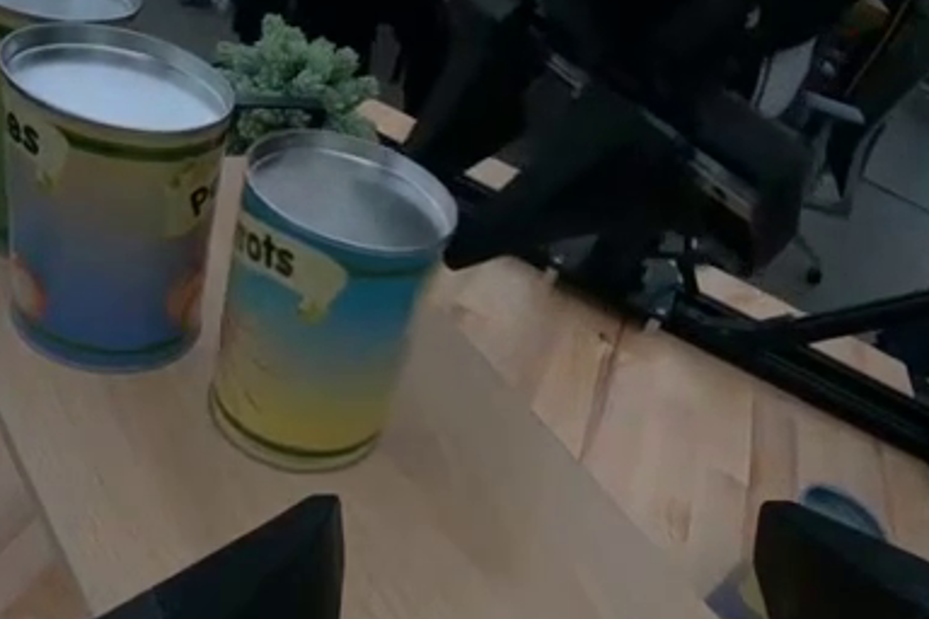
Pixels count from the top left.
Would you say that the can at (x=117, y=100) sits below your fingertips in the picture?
No.
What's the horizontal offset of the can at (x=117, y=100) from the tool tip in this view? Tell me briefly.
Looks like 5.1 in left.
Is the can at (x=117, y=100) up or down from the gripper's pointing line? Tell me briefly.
The gripper should go up.
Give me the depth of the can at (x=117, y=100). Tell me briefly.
Depth: 9.6 in.
